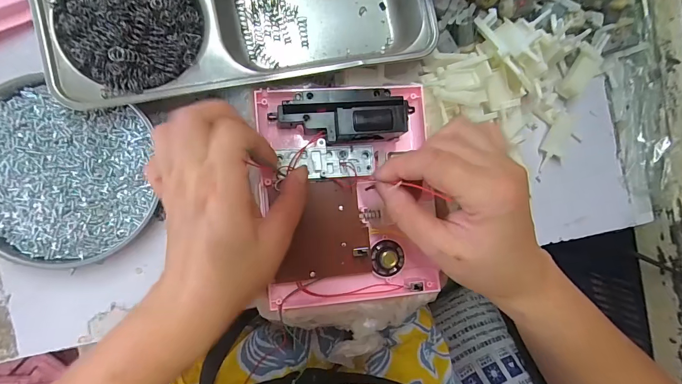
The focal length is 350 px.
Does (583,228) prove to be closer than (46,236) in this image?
No

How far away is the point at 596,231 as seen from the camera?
33.9 cm

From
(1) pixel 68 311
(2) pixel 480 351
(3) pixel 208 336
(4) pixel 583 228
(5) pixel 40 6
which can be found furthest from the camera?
(2) pixel 480 351

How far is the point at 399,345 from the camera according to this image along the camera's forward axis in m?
0.364

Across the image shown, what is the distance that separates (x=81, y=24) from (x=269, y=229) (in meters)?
0.189

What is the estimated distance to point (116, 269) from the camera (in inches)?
10.86

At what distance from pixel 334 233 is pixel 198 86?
14.6cm

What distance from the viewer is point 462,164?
196 millimetres

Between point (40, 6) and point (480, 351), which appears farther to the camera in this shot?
point (480, 351)

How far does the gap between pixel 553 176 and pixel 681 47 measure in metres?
0.180

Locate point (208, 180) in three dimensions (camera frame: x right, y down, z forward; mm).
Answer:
(-77, -7, 201)

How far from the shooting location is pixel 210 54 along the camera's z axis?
0.824 feet

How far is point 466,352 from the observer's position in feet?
2.629

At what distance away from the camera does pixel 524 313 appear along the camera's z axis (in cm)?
22.4

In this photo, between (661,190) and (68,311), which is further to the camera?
(661,190)

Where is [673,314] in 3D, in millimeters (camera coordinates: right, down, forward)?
(347, 128, 362)

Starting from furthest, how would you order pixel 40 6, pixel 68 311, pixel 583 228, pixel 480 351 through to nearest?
pixel 480 351 → pixel 583 228 → pixel 68 311 → pixel 40 6

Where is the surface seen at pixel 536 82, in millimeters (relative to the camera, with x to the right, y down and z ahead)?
(170, -96, 303)

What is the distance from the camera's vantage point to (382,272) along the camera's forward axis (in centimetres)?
27.4

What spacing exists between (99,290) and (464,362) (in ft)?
2.510

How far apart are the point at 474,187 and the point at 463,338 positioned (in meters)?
0.748

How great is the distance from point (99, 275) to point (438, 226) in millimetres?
260

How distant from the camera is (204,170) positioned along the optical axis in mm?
203
